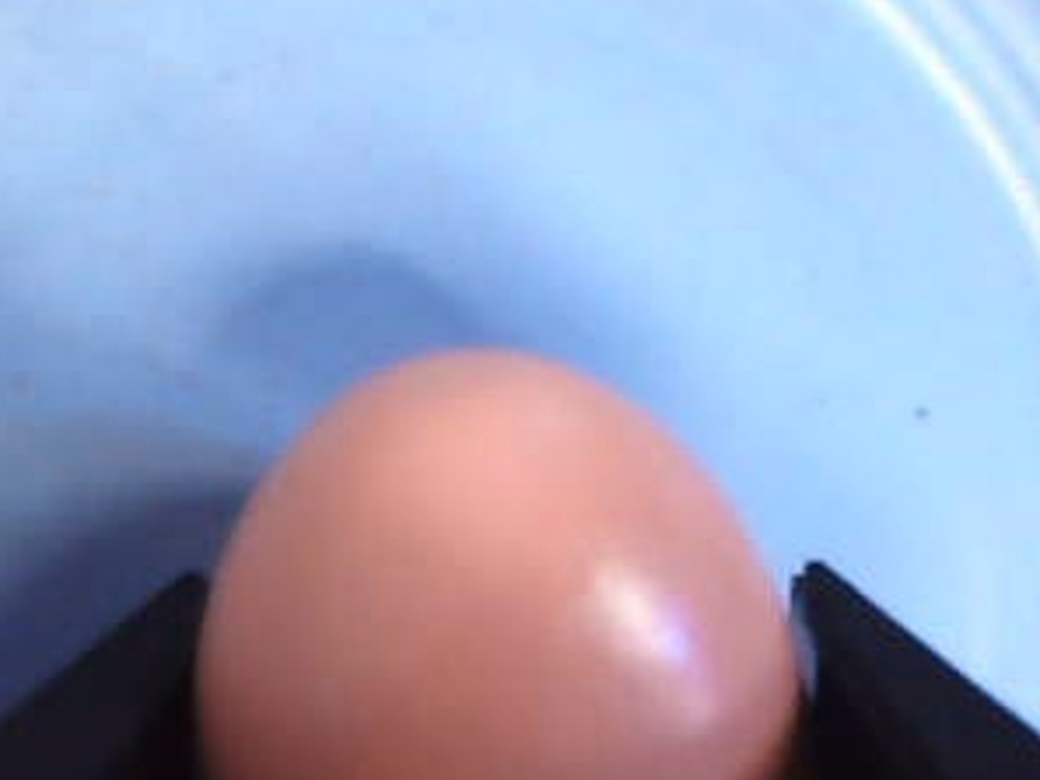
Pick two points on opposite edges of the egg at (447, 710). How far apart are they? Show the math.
Real size ≈ 4.1 cm
Edge pixels: (197, 710), (800, 710)
Size in the image = 800 - 197 = 603 px
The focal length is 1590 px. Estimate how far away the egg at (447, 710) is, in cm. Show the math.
Depth = focal length · real size / size in the image = 1590 · 4.1 / 603 = 10.8 cm
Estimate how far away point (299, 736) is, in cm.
10.4
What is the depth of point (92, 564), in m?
0.136
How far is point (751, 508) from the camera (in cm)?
16.0
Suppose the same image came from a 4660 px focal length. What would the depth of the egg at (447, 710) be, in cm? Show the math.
Depth = focal length · real size / size in the image = 4660 · 4.1 / 603 = 31.7 cm
